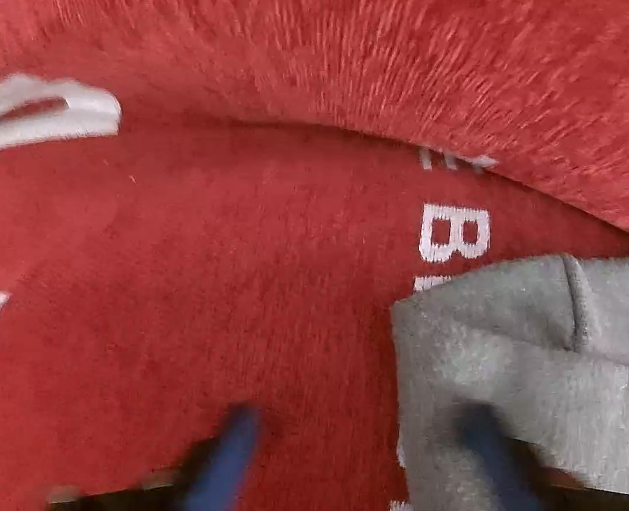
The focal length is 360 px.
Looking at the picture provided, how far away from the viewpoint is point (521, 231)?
154mm

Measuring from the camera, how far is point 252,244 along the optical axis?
0.476 ft

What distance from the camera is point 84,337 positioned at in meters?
0.127

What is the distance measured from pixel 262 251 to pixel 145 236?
0.053 metres

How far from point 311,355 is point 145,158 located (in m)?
0.124

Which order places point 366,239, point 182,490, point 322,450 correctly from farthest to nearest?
point 366,239, point 322,450, point 182,490

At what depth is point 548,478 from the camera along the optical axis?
0.200 feet

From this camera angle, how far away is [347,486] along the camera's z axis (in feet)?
0.364

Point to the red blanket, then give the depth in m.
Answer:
(185, 275), 0.139 m

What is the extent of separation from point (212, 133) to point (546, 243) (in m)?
0.174

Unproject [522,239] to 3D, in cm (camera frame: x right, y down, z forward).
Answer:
(9.9, -1.1, 15.3)

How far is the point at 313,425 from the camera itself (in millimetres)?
120

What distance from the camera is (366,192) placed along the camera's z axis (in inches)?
6.17

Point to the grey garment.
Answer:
[592, 381]

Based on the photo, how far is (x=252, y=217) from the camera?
150 mm

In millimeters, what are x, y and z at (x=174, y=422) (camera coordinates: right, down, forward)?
(-55, 60, 118)

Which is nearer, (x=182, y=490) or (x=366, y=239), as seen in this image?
(x=182, y=490)

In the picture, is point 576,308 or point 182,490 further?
point 576,308

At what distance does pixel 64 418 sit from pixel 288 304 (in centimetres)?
11.1
